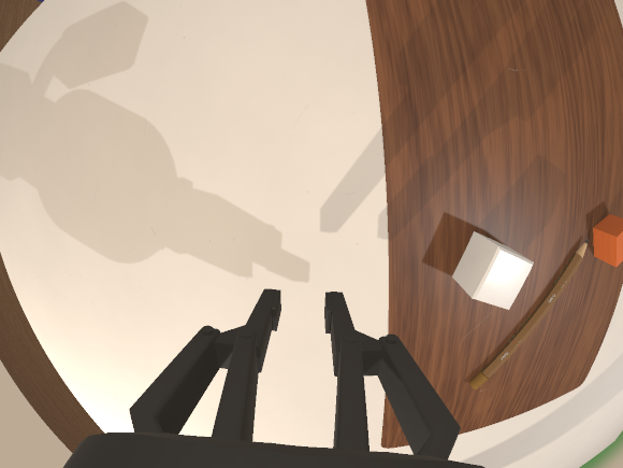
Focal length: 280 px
Which way and how far, horizontally and vertically, to line the fingers up with the block at pixel (492, 271)? [cm]
=> 9.6 cm to the right, 1.8 cm up
Work out how much the end effector should move sideways and vertically to point at the pencil at pixel (532, 318). [cm]
=> 16.5 cm to the right, 3.5 cm down
Could you tell me the side and height adjustment to line the gripper up with the spot at pixel (597, 67)? [cm]
=> 22.2 cm to the right, 15.9 cm up
Give me the side offset to the cube at pixel (612, 239), measured from the fingertips. [cm]
=> 22.1 cm to the right
What's the approach-axis offset to the pencil at pixel (532, 318) from the fingertips? [cm]
=> Approximately 1.0 cm
To line the hand up with the spot at pixel (350, 72), how far left or right, and how far up or down? [cm]
=> 2.5 cm to the right, 11.6 cm up
Tell me whether the jaws would still fall short of the spot at pixel (350, 72) once pushed 3 cm along their axis.
=> No
What is the depth gap between the gripper fingertips and the spot at pixel (597, 67), along the approach direction only? [cm]
=> Approximately 0.8 cm
